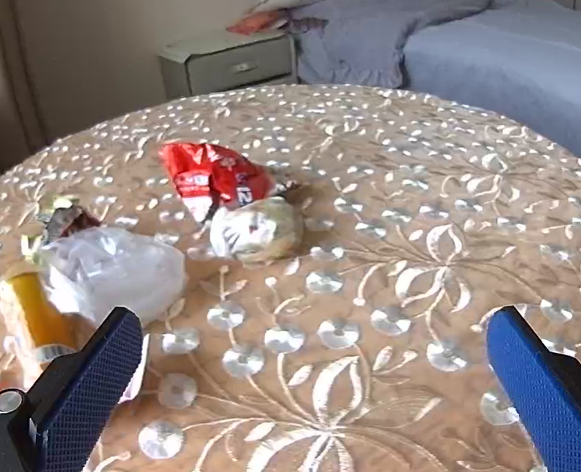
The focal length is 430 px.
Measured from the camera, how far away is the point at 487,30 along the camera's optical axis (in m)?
1.110

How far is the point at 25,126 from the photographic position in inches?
39.00

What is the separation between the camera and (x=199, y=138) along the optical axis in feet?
1.617

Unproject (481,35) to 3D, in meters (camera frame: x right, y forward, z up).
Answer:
(0.558, 1.056, 0.578)

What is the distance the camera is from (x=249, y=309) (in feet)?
0.881

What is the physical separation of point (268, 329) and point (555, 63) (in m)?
0.983

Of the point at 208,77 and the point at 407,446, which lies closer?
the point at 407,446

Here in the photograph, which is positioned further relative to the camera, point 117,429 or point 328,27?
point 328,27

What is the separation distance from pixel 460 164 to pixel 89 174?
1.309 ft

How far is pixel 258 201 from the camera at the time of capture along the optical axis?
303 mm

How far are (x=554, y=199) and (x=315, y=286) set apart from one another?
0.757 feet

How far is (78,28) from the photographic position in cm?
135.7

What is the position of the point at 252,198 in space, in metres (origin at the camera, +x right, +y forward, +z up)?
(-0.029, 0.323, 0.028)

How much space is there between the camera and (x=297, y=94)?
0.598 metres

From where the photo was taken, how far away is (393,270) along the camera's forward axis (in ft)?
0.933

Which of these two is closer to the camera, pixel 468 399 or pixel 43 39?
pixel 468 399

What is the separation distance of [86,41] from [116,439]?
5.375 feet

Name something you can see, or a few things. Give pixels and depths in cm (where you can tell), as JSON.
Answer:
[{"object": "red snack wrapper", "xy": [214, 174], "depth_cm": 31.1}, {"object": "clear plastic bag", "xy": [111, 268]}, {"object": "orange bottle", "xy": [37, 320], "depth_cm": 21.1}, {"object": "crumpled wrapper ball", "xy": [254, 228], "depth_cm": 27.5}]
